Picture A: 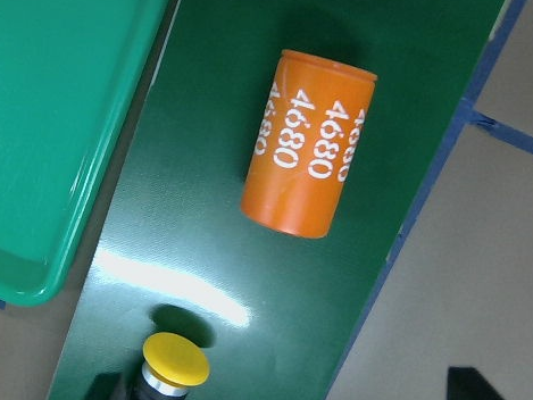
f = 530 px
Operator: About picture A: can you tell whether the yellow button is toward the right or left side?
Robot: left
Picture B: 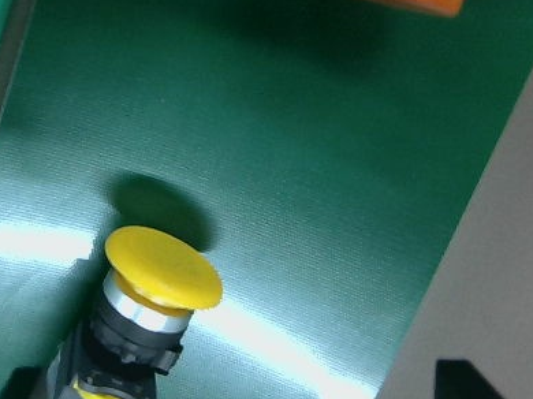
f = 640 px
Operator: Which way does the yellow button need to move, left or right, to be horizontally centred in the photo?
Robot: right
